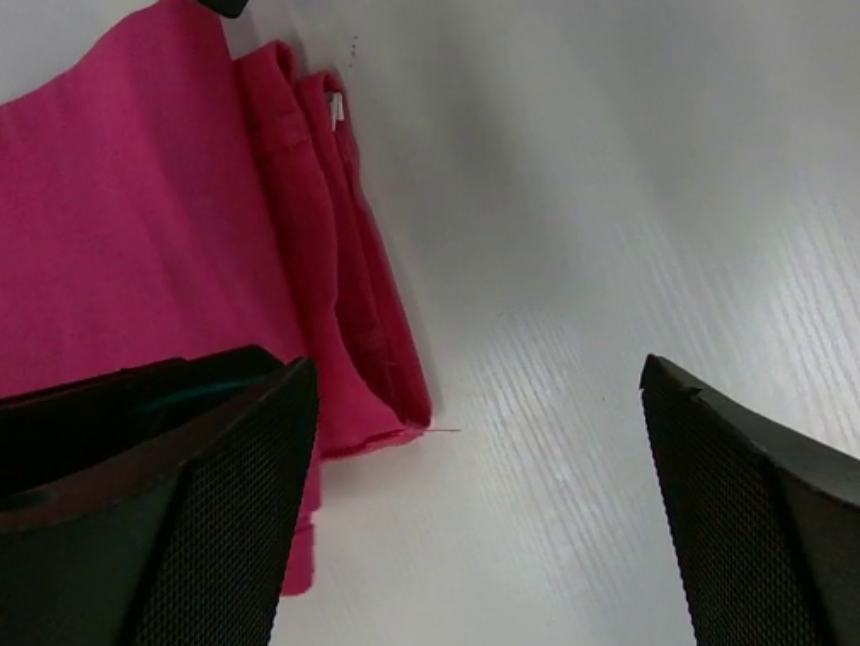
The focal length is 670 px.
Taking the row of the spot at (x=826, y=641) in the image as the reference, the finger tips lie above it.
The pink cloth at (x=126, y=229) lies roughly 26.5 centimetres from the fingertips.
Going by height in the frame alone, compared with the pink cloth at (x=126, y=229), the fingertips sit lower.
